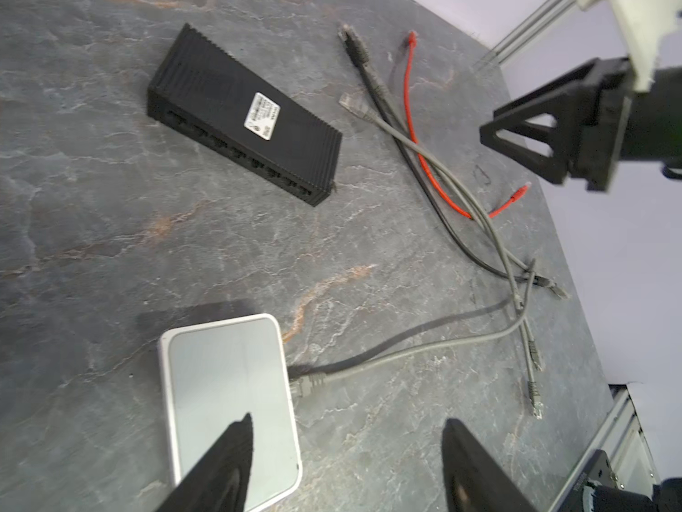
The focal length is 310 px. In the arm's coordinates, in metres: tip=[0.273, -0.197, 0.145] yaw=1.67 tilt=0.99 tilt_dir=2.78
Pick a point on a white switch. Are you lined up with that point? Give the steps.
White switch: pixel (225, 397)
Going straight down, the gripper lands at: (221, 417)
Offset right in the picture ~ -0.005 m
Offset up in the picture ~ 0.012 m
Picture right, in the arm's axes = (cos(yaw), sin(yaw)) = (cos(1.67), sin(1.67)) = (-0.099, 0.995)
Picture up, in the arm's axes = (-sin(yaw), cos(yaw)) = (-0.995, -0.099)
Move = offset right * picture right + offset up * picture up = -0.005 * (-0.099, 0.995) + 0.012 * (-0.995, -0.099) = (-0.011, -0.006) m
Target = tip + move = (0.273, -0.197) + (-0.011, -0.006) = (0.262, -0.203) m
Distance to move = sqrt((-0.011)**2 + (-0.006)**2) = 0.013 m
Lined up (within 0.02 m)? 0.013 < 0.02, so yes
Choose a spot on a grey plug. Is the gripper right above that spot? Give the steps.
Grey plug: pixel (306, 383)
Going straight down, the gripper lands at: (221, 417)
Offset right in the picture ~ 0.052 m
Offset up in the picture ~ 0.020 m
Picture right, in the arm's axes = (cos(yaw), sin(yaw)) = (cos(1.67), sin(1.67)) = (-0.099, 0.995)
Picture up, in the arm's axes = (-sin(yaw), cos(yaw)) = (-0.995, -0.099)
Move = offset right * picture right + offset up * picture up = 0.052 * (-0.099, 0.995) + 0.020 * (-0.995, -0.099) = (-0.025, 0.050) m
Target = tip + move = (0.273, -0.197) + (-0.025, 0.050) = (0.248, -0.147) m
Distance to move = sqrt((-0.025)**2 + 0.050**2) = 0.056 m
Lined up (within 0.02 m)? 0.056 >= 0.02, so no
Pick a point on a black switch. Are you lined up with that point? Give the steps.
Black switch: pixel (206, 90)
Going straight down, the gripper lands at: (221, 417)
Offset right in the picture ~ -0.046 m
Offset up in the picture ~ 0.201 m
Picture right, in the arm's axes = (cos(yaw), sin(yaw)) = (cos(1.67), sin(1.67)) = (-0.099, 0.995)
Picture up, in the arm's axes = (-sin(yaw), cos(yaw)) = (-0.995, -0.099)
Move = offset right * picture right + offset up * picture up = -0.046 * (-0.099, 0.995) + 0.201 * (-0.995, -0.099) = (-0.195, -0.066) m
Target = tip + move = (0.273, -0.197) + (-0.195, -0.066) = (0.078, -0.263) m
Distance to move = sqrt((-0.195)**2 + (-0.066)**2) = 0.206 m
Lined up (within 0.02 m)? 0.206 >= 0.02, so no
